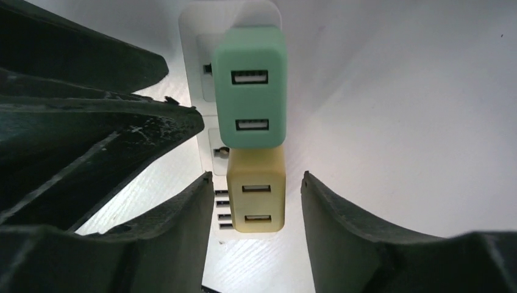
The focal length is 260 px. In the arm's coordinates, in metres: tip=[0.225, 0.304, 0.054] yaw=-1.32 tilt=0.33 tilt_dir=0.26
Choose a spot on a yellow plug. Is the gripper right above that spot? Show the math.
Yellow plug: pixel (256, 195)
Where the gripper would land: (257, 176)
Offset right in the image ~ 0.000 m
Offset up in the image ~ 0.015 m (measured parallel to the ground, though from here the point appears below the landing spot)
Image right, in the arm's axes = (cos(yaw), sin(yaw)) = (cos(-1.32), sin(-1.32)) = (0.248, -0.969)
Image up, in the arm's axes = (-sin(yaw), cos(yaw)) = (0.969, 0.248)
Move = offset right * image right + offset up * image up = 0.000 * (0.248, -0.969) + 0.015 * (0.969, 0.248) = (0.015, 0.004) m
Goal = tip + move = (0.225, 0.304) + (0.015, 0.004) = (0.240, 0.308) m
Distance to move = sqrt(0.015**2 + 0.004**2) = 0.016 m
Lined up (within 0.02 m)? 0.016 < 0.02, so yes
